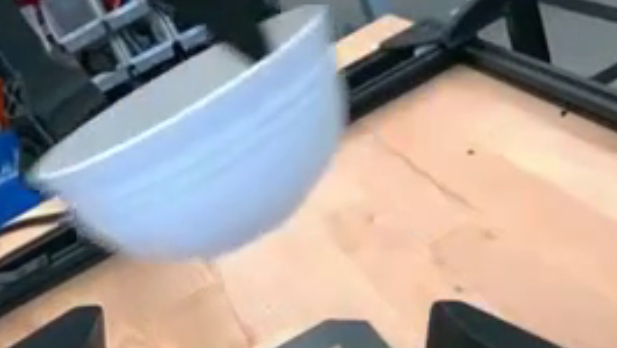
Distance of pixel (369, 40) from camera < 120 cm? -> yes
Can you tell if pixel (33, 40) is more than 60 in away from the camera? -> no
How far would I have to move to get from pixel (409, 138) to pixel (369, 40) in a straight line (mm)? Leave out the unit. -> 216
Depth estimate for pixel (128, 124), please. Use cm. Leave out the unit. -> 38.0
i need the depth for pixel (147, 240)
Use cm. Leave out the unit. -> 29.2
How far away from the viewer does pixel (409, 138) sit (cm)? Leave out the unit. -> 66.6
